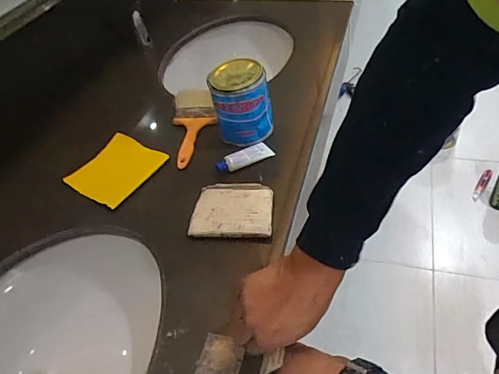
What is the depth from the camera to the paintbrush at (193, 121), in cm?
81.6
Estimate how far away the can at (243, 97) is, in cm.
75.4
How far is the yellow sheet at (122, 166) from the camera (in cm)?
73.8
